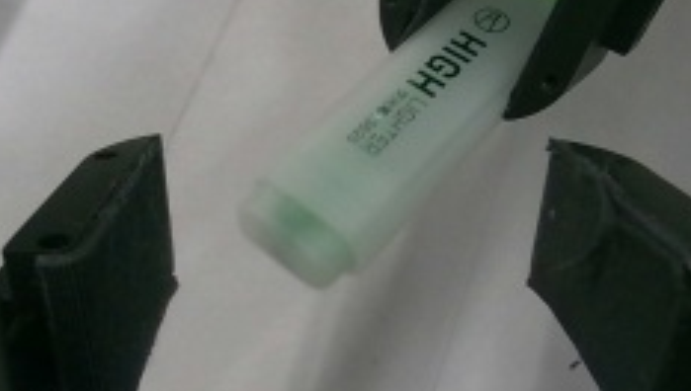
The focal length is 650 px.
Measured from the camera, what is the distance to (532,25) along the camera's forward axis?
134 mm

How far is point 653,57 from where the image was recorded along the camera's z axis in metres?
0.190

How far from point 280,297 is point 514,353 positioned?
61 millimetres

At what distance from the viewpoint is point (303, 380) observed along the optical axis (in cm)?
15.8

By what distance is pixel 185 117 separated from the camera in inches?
7.39

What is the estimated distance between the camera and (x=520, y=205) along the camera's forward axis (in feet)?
0.570

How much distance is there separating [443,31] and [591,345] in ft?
0.219

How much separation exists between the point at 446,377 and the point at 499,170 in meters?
0.058

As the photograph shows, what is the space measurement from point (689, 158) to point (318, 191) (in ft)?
0.391

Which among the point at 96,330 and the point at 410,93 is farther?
the point at 410,93

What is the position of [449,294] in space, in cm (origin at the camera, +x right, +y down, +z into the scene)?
(2.6, 2.6, 16.5)

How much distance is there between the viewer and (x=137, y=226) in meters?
0.094

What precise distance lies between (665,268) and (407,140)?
5.0 centimetres

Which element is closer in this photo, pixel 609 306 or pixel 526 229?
pixel 609 306

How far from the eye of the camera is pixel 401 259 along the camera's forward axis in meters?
0.169

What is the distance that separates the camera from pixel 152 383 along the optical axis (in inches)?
6.23

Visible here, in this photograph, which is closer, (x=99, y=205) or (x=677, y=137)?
(x=99, y=205)

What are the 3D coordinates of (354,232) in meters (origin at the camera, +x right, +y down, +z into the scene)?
(0.001, 0.006, 0.107)

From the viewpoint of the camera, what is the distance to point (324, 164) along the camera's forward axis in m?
0.111

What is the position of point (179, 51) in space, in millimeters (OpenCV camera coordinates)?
(-51, -43, 196)

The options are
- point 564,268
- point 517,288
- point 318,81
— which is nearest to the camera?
point 564,268

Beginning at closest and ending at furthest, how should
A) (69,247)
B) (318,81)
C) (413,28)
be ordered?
(69,247) < (413,28) < (318,81)

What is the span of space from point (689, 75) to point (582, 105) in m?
0.031
